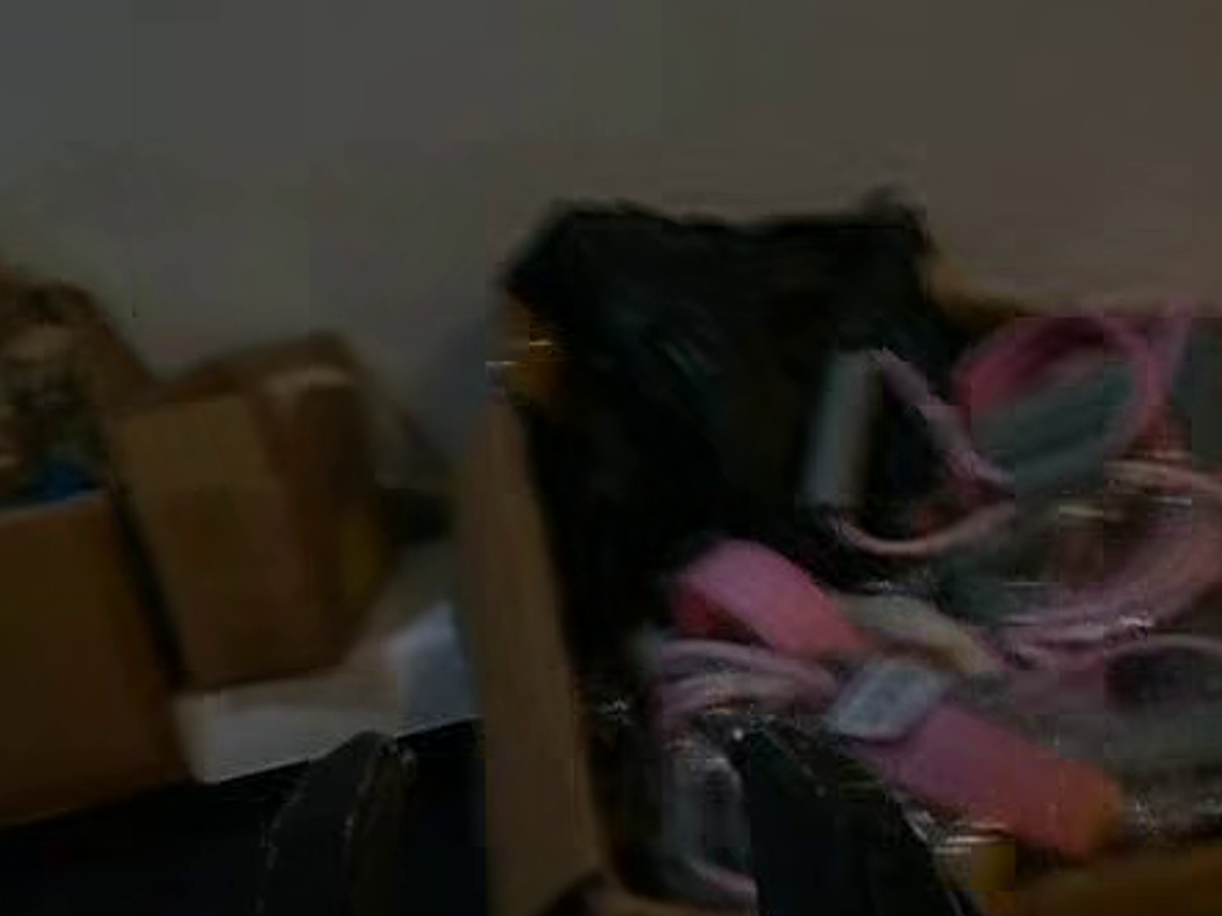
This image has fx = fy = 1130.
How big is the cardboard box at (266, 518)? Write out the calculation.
Real size ~ 24.6 cm
Endpoints: (227, 360), (304, 671)
Size in pixels = sqrt((304 - 227)**2 + (671 - 360)**2) = 320 px
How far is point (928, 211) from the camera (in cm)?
73.5
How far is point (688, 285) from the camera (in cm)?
65.0
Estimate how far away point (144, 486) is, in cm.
75.3
